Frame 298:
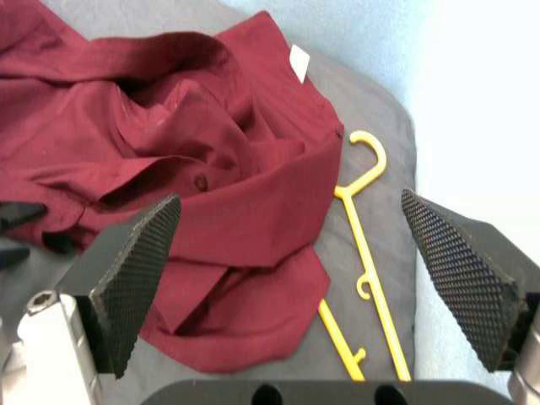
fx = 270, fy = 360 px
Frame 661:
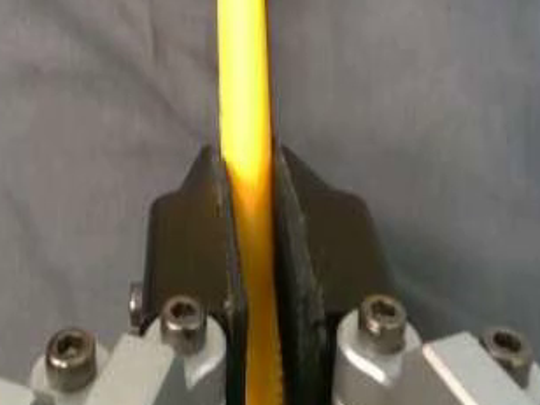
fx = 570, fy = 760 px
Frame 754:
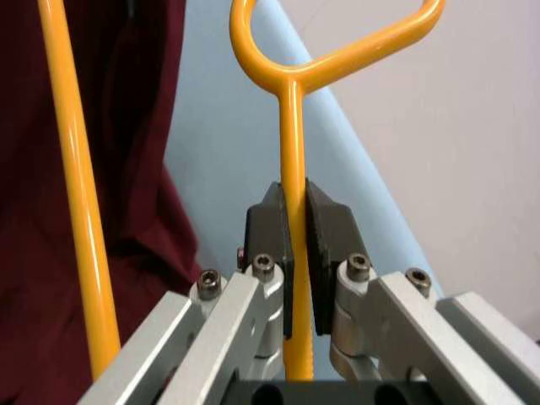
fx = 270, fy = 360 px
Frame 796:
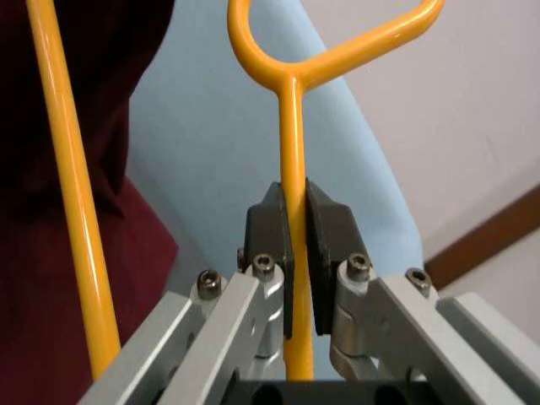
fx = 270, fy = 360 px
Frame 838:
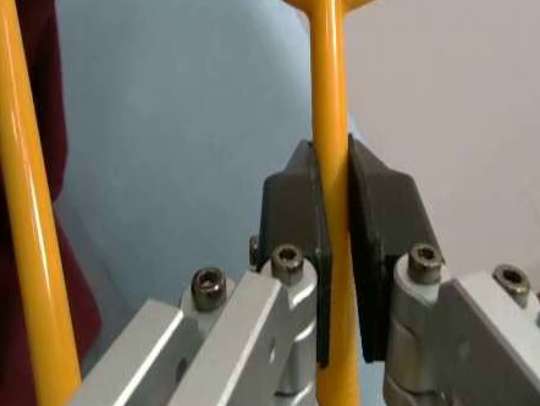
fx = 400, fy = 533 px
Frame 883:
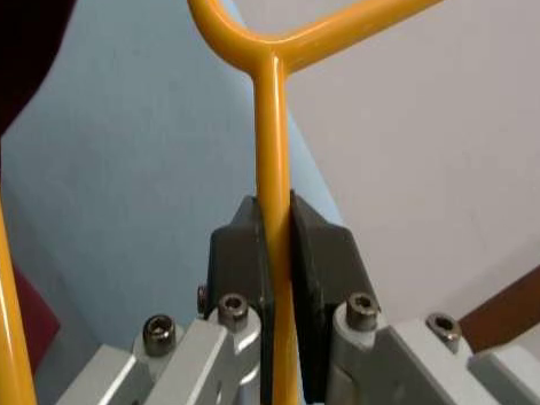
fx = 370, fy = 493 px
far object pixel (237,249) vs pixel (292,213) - Pixel (292,213).
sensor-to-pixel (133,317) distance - 51 centimetres.
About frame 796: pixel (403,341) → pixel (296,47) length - 44 centimetres.
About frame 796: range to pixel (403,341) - 7 centimetres.
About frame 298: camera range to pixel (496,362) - 7 centimetres.
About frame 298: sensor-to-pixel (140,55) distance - 30 centimetres.
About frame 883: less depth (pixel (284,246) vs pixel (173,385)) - Pixel (173,385).
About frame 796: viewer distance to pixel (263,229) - 10 centimetres.
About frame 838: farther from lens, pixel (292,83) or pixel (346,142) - Pixel (292,83).
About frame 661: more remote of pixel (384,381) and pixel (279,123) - Pixel (279,123).
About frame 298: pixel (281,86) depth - 42 centimetres.
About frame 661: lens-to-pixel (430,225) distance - 16 centimetres.
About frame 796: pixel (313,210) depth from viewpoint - 11 centimetres.
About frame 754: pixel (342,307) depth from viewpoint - 9 centimetres.
